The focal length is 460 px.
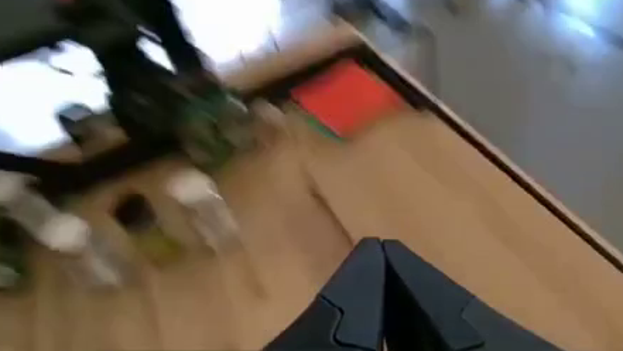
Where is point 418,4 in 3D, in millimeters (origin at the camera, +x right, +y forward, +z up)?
(614, 2568, 970)

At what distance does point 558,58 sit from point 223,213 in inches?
76.08

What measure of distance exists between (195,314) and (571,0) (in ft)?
8.278

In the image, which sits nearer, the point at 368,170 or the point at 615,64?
the point at 368,170

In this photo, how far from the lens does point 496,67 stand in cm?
203.0

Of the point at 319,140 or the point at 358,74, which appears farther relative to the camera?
the point at 358,74

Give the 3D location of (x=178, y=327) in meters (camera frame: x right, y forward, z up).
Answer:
(-0.154, 0.540, -0.177)

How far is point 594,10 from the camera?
2.176m

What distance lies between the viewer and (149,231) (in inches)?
22.26

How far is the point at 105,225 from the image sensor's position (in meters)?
0.688

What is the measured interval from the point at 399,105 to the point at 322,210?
219 mm

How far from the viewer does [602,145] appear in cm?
157.6

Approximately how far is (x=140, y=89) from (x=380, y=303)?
52.1 centimetres

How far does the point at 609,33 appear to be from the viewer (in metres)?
2.019

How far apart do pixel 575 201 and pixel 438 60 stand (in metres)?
0.999

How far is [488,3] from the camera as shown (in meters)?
2.421

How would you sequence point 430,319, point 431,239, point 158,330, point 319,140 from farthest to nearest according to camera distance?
point 319,140 → point 158,330 → point 431,239 → point 430,319

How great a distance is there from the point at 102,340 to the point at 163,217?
0.186 m

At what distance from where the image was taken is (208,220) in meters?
0.566

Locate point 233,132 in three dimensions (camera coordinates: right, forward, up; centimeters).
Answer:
(-11.6, 70.0, 6.5)

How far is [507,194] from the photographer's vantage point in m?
0.508

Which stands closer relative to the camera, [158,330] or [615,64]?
[158,330]

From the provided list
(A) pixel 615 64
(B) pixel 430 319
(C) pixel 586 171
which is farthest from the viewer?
(A) pixel 615 64
